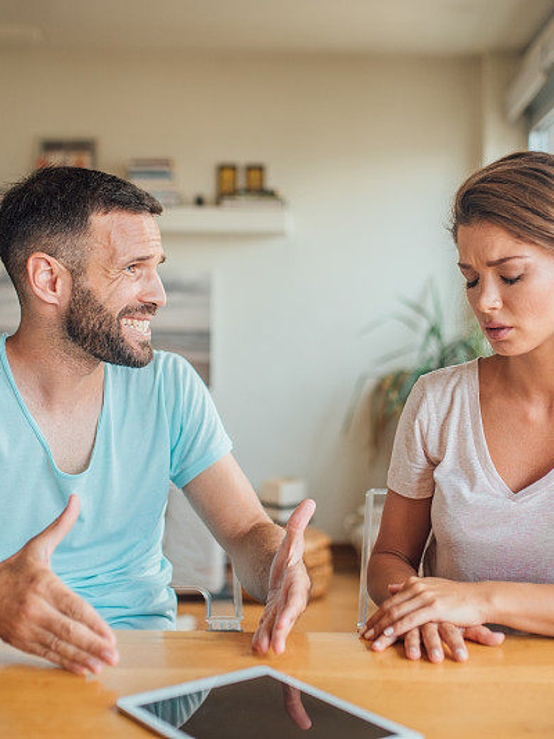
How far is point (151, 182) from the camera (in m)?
4.438
